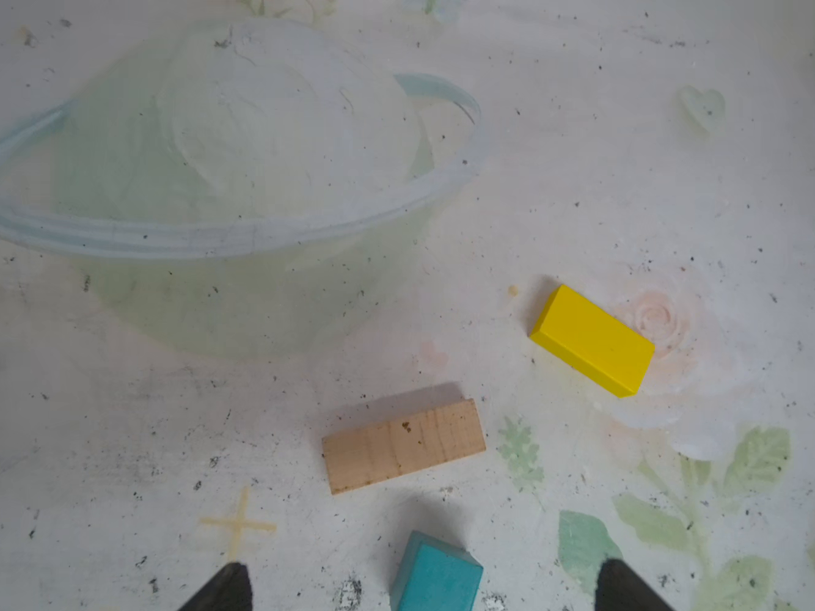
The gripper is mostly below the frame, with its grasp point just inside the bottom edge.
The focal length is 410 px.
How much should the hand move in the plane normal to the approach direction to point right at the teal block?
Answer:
Correction is 0.005 m right and 0.071 m down.
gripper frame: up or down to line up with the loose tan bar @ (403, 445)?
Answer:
It's down in the gripper's frame.
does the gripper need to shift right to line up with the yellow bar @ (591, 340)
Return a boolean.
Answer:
True
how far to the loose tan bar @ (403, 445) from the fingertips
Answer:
My estimate: 0.101 m.
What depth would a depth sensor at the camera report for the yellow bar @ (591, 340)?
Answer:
0.219 m, roughly.
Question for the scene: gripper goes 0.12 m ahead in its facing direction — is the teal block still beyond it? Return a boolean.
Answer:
False
